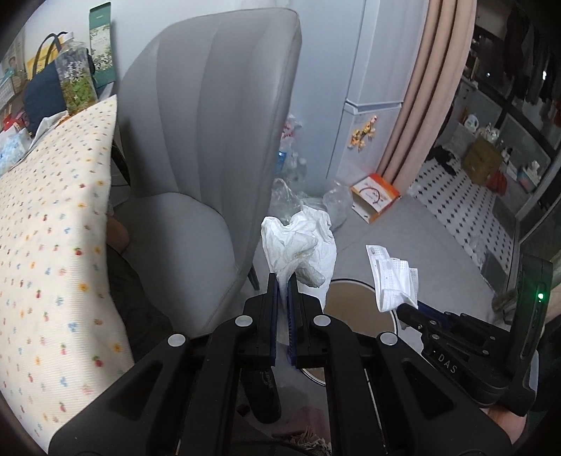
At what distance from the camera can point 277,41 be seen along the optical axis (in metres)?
0.210

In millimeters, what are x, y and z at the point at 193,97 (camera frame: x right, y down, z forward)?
(-180, -270, 363)

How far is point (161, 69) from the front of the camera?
332 millimetres

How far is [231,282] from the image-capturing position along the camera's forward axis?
1.356 feet

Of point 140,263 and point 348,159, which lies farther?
point 348,159

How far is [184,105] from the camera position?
0.376 metres

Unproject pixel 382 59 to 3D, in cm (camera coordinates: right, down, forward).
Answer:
(36.5, -59.9, 53.1)

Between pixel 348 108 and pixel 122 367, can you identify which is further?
pixel 348 108

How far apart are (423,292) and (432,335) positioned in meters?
0.970

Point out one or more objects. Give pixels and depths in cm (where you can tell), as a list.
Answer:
- crumpled tissue [300,242]: 14.4 cm
- table [52,228]
- grey chair [217,147]: 38.6 cm

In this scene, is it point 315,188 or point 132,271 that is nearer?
point 132,271

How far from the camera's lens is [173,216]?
493 millimetres

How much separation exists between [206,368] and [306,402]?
0.816m

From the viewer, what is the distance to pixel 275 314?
88 millimetres

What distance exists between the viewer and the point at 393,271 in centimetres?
19.8

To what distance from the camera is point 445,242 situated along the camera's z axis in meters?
1.052

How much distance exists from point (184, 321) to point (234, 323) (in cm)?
35.2

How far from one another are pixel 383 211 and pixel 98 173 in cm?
119.3
